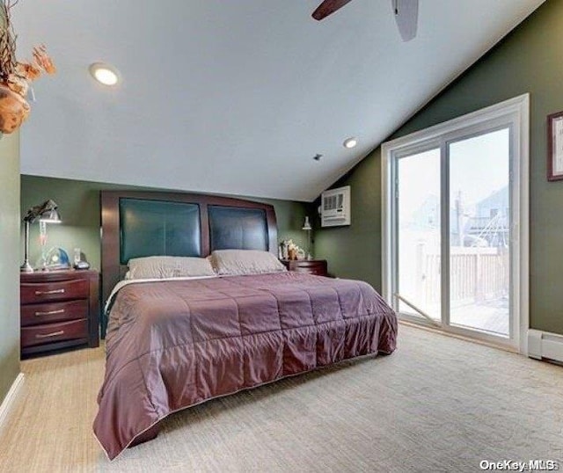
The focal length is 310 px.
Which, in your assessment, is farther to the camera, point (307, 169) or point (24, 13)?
point (307, 169)

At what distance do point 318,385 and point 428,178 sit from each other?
2.84m

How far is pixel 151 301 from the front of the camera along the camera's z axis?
2014mm

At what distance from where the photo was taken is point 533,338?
2.80 metres

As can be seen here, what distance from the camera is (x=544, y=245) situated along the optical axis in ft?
9.18

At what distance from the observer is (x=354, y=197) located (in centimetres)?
471

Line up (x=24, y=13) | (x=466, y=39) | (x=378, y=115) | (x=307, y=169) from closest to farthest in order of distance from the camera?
(x=24, y=13)
(x=466, y=39)
(x=378, y=115)
(x=307, y=169)

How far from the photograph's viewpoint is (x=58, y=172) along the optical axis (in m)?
3.42

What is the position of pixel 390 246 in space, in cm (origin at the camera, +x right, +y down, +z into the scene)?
(146, 14, 424)

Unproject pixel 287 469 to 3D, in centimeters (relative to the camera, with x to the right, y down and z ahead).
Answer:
(3, 109, 148)

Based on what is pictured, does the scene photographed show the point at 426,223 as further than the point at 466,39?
Yes

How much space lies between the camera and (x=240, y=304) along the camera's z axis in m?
2.11

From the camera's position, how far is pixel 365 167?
455 cm

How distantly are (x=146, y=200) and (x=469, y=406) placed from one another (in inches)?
147

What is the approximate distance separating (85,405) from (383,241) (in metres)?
3.60

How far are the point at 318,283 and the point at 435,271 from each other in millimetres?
1841

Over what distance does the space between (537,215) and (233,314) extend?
2.82 m

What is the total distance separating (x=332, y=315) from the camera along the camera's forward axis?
252 cm

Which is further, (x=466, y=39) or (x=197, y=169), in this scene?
(x=197, y=169)

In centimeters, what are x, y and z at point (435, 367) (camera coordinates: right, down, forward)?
(130, 110, 266)

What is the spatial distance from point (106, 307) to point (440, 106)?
434 centimetres

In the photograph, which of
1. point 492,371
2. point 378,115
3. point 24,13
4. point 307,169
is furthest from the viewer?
point 307,169

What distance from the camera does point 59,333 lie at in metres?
2.99
